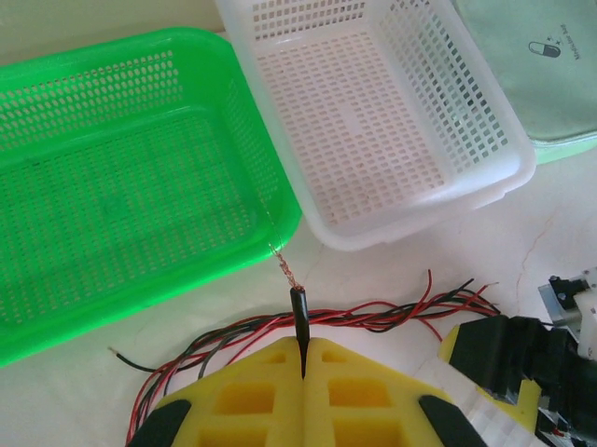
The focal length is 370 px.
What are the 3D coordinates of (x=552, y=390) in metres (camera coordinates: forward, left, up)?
(0.251, -0.175, -0.116)

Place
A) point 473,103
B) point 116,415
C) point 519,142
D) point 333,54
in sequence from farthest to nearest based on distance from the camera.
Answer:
1. point 333,54
2. point 473,103
3. point 519,142
4. point 116,415

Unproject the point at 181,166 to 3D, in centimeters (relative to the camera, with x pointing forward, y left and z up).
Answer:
(44.1, 14.2, 6.8)

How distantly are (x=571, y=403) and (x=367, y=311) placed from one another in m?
0.207

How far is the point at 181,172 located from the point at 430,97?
1.097 feet

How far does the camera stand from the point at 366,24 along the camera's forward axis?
528mm

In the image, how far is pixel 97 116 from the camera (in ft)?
1.383

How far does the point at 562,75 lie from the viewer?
45.0 cm

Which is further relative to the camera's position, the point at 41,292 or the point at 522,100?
the point at 522,100

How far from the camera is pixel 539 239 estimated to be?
48.3 cm

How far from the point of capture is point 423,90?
0.489 meters

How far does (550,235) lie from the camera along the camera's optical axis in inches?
19.17

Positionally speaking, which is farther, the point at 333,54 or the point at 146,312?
the point at 333,54

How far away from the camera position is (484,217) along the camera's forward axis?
0.481 meters

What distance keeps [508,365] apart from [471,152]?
27.1 cm

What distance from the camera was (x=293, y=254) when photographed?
43.4 cm

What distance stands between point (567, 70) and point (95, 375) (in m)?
0.651
